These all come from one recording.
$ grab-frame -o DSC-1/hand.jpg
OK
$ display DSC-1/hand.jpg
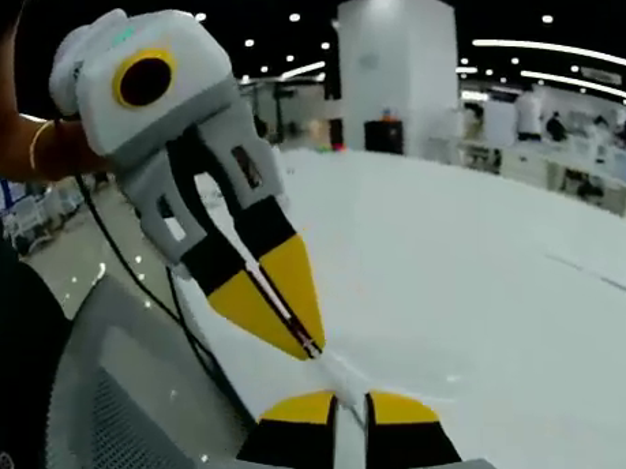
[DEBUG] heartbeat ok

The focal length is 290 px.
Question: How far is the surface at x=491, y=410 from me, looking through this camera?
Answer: Roughly 0.202 m

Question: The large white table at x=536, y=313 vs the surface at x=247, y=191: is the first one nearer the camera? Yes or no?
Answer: No

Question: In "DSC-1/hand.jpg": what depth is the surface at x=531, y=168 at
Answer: Roughly 1.597 m

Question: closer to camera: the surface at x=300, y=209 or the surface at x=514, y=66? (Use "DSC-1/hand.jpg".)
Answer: The surface at x=300, y=209

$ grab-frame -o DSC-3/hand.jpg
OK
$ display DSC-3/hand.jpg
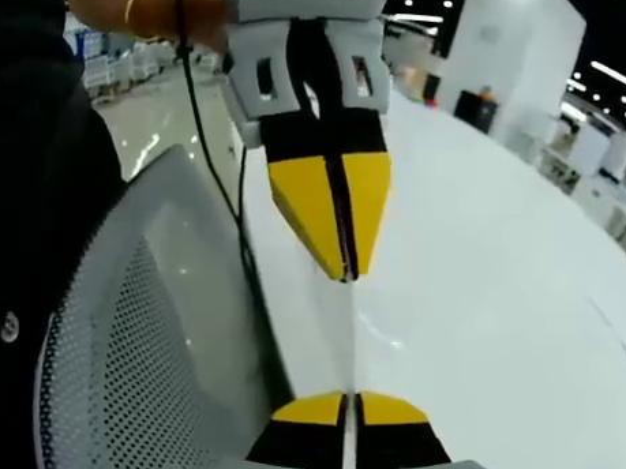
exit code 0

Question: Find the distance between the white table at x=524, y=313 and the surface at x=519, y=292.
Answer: Roughly 0.047 m

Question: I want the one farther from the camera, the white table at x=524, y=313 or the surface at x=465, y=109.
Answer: The surface at x=465, y=109

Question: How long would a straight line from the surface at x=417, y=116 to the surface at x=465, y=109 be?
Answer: Roughly 1.145 m

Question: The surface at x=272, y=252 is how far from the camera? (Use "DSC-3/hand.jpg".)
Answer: Roughly 0.354 m

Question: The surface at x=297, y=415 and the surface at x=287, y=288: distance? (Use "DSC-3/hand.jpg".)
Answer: Roughly 0.235 m

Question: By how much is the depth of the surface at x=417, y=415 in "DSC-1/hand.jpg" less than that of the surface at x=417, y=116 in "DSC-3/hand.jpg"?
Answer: 1.044 m

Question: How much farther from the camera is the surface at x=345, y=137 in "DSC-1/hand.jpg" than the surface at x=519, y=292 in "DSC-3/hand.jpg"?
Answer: 2.168 m

